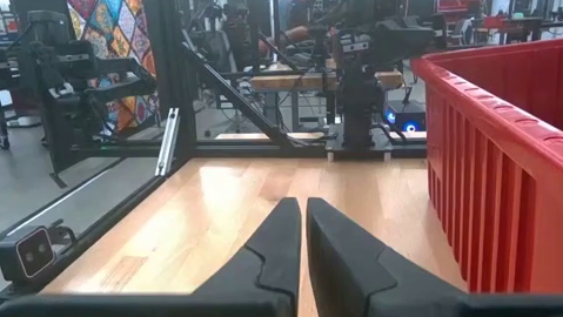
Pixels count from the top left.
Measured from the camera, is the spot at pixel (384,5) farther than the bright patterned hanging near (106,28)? nope
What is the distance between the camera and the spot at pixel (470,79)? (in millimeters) approx. 543 millimeters
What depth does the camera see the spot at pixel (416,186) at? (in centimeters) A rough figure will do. approx. 62 centimeters
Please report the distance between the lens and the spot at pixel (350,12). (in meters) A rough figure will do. approx. 0.61 meters
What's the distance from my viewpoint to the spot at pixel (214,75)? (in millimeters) approx. 757 millimeters
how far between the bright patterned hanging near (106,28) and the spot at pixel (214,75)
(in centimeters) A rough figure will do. approx. 352 centimeters
